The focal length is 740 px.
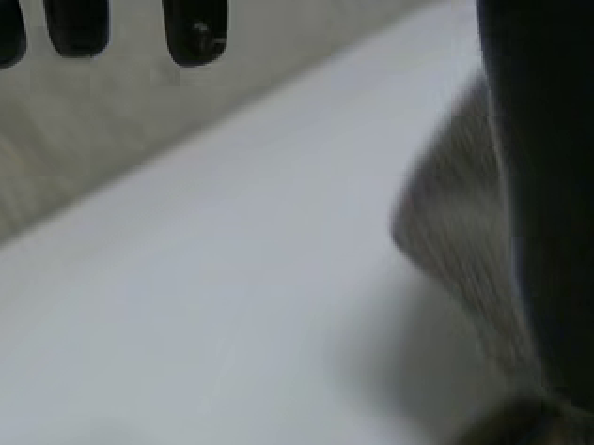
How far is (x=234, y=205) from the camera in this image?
0.547 meters

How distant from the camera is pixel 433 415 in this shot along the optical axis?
272 mm

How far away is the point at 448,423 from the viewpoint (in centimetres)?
26.6

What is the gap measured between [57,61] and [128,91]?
7.9 cm

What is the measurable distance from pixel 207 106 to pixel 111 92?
0.378ft

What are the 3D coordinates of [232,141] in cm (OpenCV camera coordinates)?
(-6.4, -7.7, 71.5)

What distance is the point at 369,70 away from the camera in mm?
797

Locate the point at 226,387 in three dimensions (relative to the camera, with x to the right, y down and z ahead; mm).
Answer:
(-32, 75, 328)

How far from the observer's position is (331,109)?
71.0cm

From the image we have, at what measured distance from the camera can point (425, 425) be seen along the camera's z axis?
26.8cm

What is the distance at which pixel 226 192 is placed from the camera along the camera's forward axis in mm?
585

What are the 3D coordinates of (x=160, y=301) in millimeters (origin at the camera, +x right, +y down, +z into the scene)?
(-81, 47, 432)

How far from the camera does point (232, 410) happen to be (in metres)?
0.310

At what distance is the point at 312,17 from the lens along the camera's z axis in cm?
88.2
